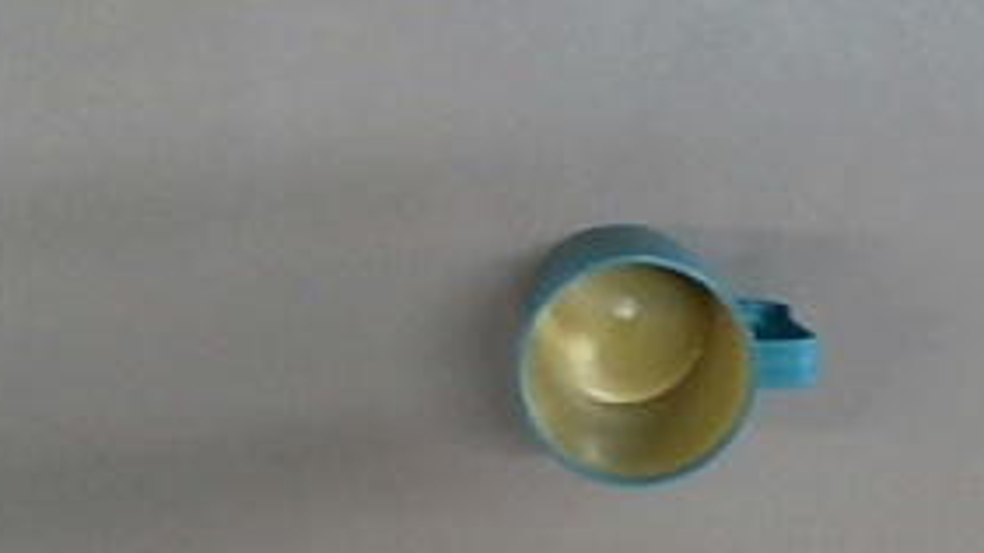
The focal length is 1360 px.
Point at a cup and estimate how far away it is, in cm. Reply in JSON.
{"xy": [646, 365], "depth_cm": 55.5}
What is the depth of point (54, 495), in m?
0.562
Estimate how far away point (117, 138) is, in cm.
52.4
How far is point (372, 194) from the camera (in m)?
0.534
